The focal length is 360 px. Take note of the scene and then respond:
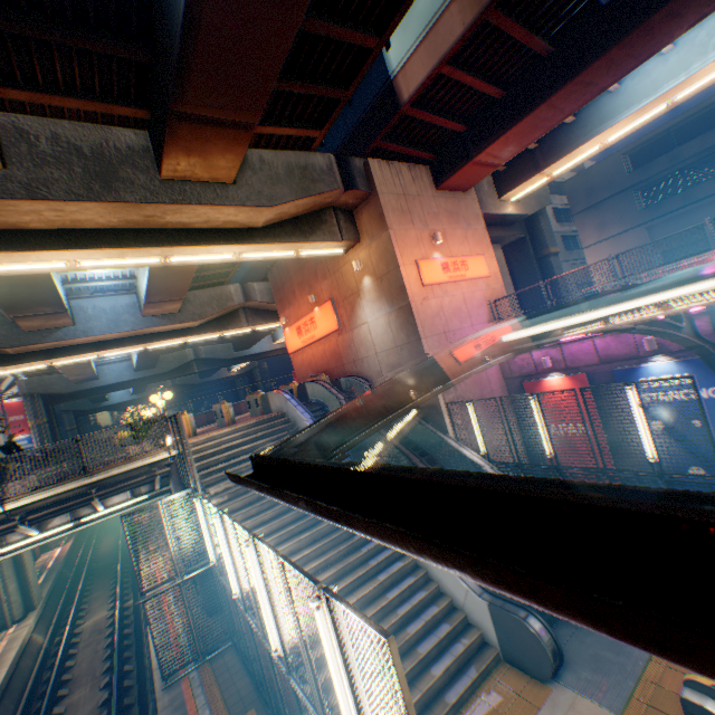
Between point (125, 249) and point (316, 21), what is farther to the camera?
point (125, 249)

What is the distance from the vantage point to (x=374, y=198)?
1441 centimetres

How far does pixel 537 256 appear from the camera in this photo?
2306 cm

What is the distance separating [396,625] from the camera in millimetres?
8289

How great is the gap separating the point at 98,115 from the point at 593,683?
1719 cm

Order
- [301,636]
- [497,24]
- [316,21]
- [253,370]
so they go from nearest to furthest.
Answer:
[301,636], [316,21], [497,24], [253,370]

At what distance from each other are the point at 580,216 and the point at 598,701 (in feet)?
110

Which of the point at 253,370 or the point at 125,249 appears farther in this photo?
the point at 253,370

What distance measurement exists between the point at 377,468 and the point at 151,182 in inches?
464

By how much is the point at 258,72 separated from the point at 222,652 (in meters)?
15.5

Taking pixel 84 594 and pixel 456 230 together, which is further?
pixel 84 594

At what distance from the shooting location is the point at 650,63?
13633 mm

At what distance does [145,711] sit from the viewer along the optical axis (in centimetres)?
1127

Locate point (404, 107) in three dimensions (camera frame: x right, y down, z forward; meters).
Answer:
(1.66, -8.71, 12.47)

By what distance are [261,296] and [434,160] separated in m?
15.2

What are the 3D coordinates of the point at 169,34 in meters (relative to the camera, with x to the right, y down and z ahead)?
(-3.73, -6.41, 7.09)

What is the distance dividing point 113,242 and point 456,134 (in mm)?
13405

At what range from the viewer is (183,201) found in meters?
10.4

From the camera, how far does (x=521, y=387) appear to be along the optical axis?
15.5 metres

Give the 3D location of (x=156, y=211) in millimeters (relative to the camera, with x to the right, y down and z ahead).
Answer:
(-5802, -4218, 10344)

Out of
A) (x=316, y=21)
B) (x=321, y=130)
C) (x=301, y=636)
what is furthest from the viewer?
(x=321, y=130)

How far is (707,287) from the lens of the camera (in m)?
2.55

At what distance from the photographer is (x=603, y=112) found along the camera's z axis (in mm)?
15086
